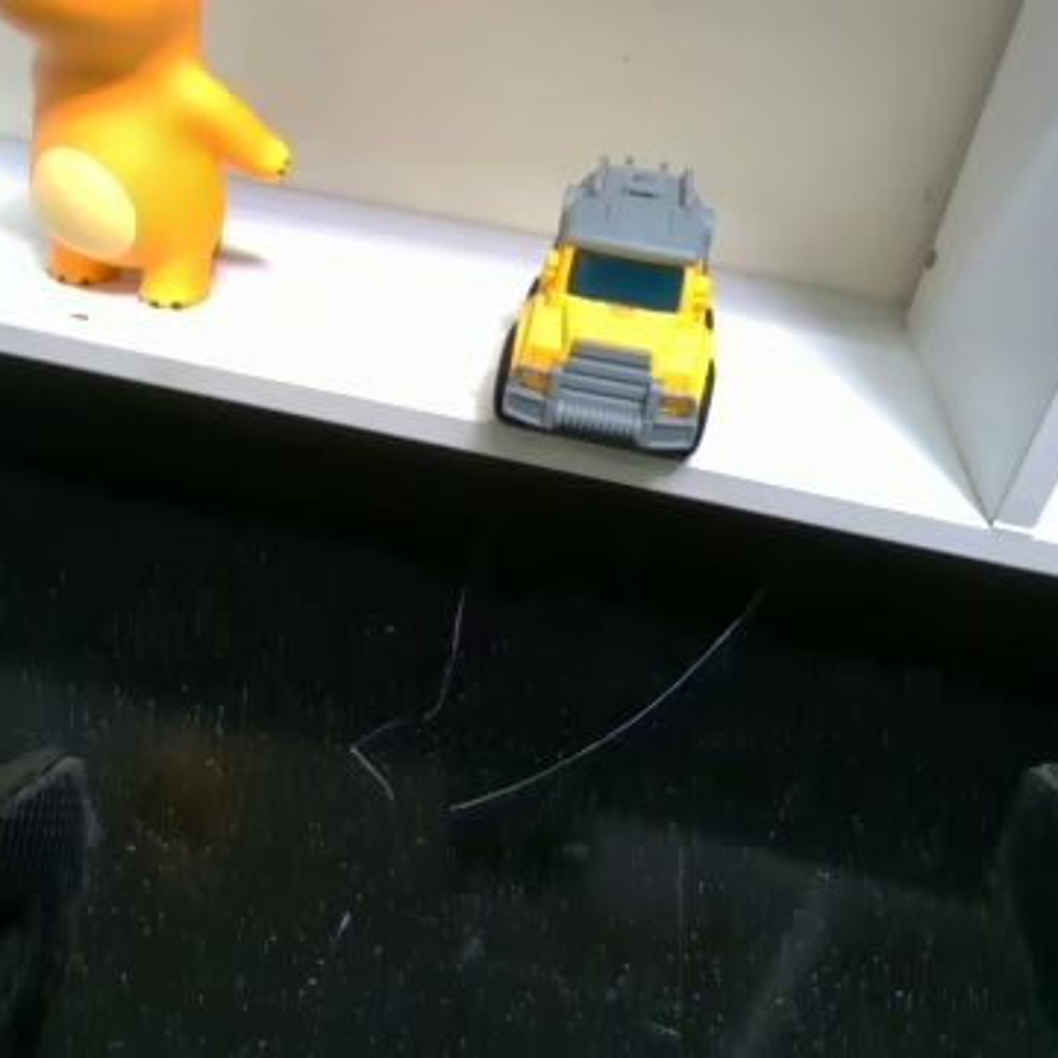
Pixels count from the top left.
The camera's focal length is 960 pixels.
If some code reports x(the orange plush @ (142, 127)) < x(the yellow toy truck) for this photo, which way across the image, right or left, does its x-axis run? right
If a tool sweeps the yellow toy truck rightward in the camera image, does the yellow toy truck get closer to the orange plush? no
If the items were listed from top to bottom as they appear in the image, would the orange plush come before the yellow toy truck? yes
Trimming the picture strip by strip from its top, does the orange plush survive longer than the yellow toy truck? no
